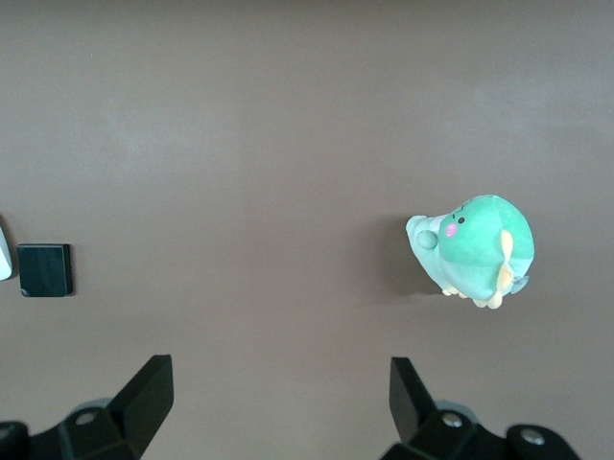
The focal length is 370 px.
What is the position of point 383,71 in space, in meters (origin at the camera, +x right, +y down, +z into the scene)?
(0.110, -0.240, 0.552)

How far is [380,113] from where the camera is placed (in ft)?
1.838

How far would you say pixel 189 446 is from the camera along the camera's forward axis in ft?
2.074

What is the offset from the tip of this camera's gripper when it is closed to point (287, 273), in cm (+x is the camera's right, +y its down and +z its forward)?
(-2.4, 0.7, 42.9)

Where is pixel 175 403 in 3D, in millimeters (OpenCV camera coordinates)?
(-227, 291, 622)

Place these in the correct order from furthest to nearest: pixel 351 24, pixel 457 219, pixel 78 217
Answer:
1. pixel 78 217
2. pixel 351 24
3. pixel 457 219

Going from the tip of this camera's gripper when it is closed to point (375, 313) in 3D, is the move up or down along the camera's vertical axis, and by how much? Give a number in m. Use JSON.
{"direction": "down", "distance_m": 0.074}

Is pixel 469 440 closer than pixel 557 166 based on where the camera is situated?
Yes

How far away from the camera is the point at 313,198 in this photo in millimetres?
577

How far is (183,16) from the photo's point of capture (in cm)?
54.2

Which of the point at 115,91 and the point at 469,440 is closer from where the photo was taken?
the point at 469,440

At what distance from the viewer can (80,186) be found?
0.574 metres

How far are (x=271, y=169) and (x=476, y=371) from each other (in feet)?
1.554

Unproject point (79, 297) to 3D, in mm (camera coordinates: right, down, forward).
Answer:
(-373, 107, 597)

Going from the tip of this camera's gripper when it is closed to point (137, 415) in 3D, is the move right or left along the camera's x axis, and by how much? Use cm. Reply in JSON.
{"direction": "left", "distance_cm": 4.5}

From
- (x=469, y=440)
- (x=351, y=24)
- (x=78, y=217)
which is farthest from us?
(x=78, y=217)

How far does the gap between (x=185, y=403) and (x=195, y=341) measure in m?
0.113

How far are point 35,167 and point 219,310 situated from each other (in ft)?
1.181

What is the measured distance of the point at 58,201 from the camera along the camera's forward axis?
1.892 feet

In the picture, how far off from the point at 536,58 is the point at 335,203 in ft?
1.216

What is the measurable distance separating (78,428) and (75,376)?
638 millimetres

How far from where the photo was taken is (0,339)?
60.6 centimetres

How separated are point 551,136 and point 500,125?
0.082 meters

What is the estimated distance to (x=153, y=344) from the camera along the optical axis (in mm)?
608

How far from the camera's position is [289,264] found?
591mm

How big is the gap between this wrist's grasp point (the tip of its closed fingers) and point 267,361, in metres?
0.478
